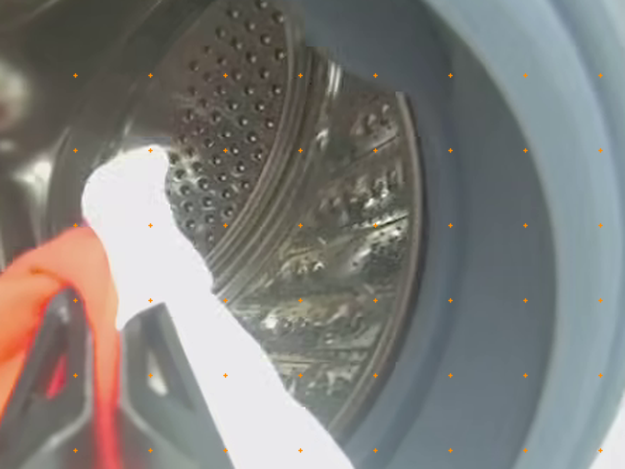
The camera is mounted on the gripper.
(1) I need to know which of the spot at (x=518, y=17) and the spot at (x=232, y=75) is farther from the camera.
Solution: the spot at (x=232, y=75)
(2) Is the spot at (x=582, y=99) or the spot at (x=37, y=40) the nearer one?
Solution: the spot at (x=582, y=99)
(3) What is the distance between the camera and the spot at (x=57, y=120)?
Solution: around 49.4 cm
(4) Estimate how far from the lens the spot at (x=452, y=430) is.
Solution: around 25.2 cm
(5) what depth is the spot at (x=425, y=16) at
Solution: around 18.3 cm
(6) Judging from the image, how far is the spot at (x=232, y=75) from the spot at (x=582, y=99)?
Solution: around 41.5 cm
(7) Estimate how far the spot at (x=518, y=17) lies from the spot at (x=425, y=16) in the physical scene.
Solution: around 3.6 cm
